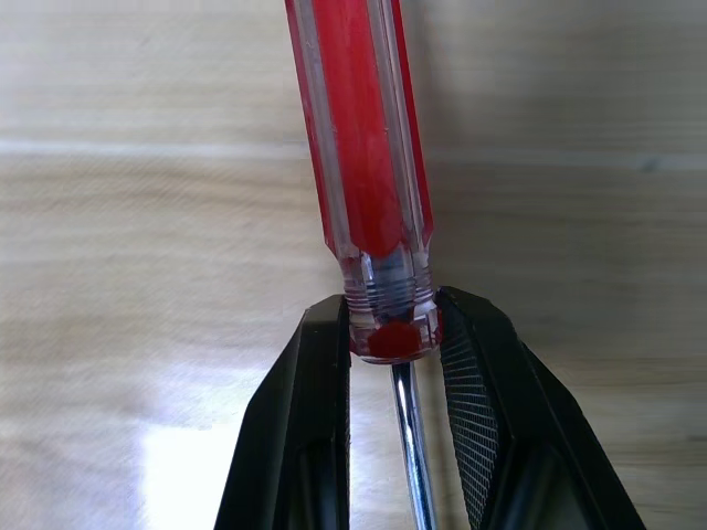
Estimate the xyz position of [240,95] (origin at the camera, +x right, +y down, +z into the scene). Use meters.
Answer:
(-0.031, -0.048, 0.121)

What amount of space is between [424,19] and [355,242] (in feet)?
0.233

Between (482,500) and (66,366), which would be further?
(66,366)

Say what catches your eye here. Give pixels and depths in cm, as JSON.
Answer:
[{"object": "slim red-handled screwdriver", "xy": [363, 142], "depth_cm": 8.2}]

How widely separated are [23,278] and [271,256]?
7.6cm

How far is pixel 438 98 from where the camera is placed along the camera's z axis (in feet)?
0.381

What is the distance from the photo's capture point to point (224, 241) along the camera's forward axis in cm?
12.1

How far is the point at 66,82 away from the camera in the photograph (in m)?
0.126

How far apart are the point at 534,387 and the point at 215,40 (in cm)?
11.9

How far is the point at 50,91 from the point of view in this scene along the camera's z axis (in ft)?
0.415

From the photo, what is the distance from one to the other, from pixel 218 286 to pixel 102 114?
6.1 centimetres

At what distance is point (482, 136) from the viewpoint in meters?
0.116

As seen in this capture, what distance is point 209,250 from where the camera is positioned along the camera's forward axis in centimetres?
12.2

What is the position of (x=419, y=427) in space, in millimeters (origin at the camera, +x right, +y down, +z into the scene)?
(15, 36, 96)

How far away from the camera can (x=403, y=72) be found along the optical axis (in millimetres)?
85

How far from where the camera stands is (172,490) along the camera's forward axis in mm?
126

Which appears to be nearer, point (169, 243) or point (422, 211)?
point (422, 211)
